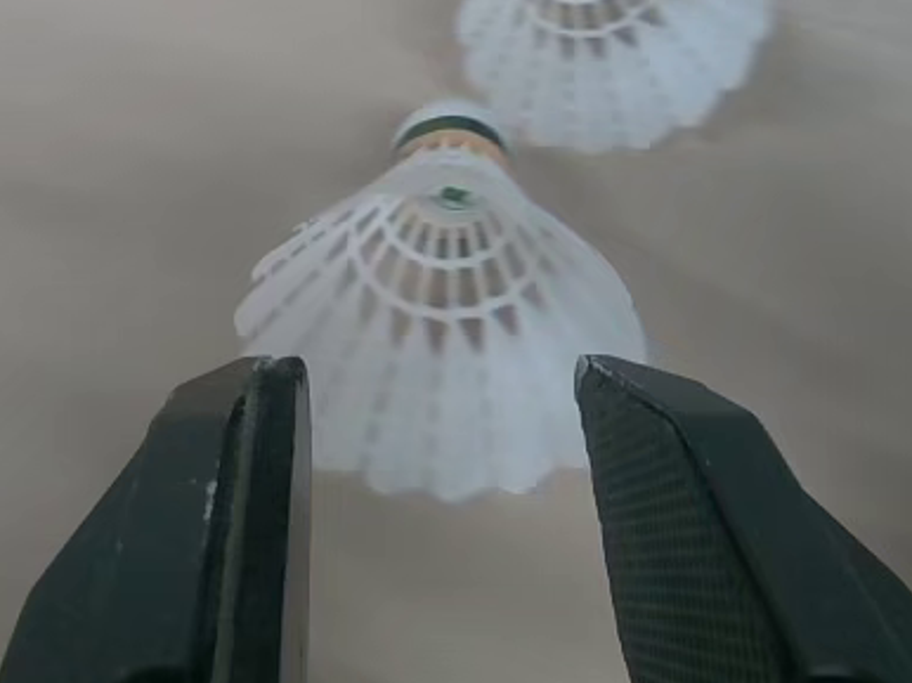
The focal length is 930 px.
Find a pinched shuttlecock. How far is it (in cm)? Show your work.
Location: (617, 8)
Opposite edges: (461, 9), (769, 9)
Apparent span = 769 − 461 = 308 px
Physical span ≈ 7.4 cm
Depth = focal length × physical span / apparent span = 930 × 7.4 / 308 = 22.3 cm
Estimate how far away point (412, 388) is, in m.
0.176
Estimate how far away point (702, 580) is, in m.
0.068
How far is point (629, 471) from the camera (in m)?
0.085
